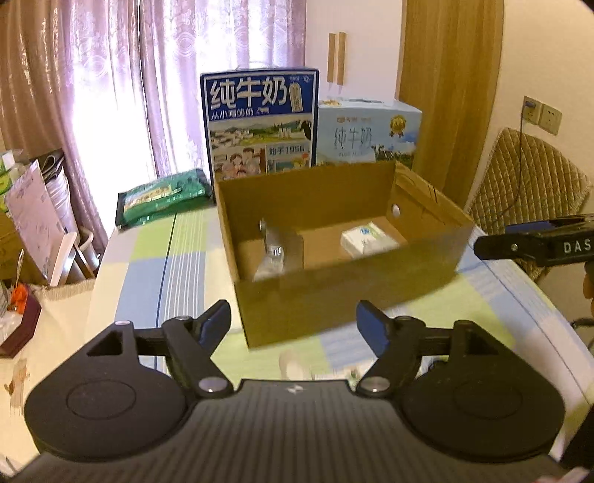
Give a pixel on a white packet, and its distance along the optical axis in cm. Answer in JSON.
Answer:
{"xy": [366, 240], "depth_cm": 46.1}

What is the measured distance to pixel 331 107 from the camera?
0.52 metres

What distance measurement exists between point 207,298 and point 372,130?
1.584ft

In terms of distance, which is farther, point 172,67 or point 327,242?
point 172,67

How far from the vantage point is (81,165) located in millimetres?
1116

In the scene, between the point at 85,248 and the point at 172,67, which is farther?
the point at 85,248

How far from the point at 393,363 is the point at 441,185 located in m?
1.07

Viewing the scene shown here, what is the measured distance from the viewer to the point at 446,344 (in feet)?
0.27

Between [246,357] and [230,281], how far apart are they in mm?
134

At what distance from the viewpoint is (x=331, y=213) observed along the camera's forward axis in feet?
1.67

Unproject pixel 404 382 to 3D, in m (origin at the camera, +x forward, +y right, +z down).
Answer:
(0.061, 0.028, 0.038)

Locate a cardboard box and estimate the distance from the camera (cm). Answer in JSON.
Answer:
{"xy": [345, 290], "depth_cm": 30.5}

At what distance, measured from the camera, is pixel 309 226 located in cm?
51.3

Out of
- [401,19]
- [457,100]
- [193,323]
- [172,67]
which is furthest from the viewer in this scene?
[172,67]

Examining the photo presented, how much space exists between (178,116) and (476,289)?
1.43 m

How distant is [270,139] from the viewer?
53.0 cm

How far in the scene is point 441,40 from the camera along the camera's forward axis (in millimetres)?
588

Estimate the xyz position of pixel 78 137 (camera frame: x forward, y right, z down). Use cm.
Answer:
(105.5, -114.4, -52.8)

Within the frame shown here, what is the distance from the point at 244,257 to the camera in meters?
0.46
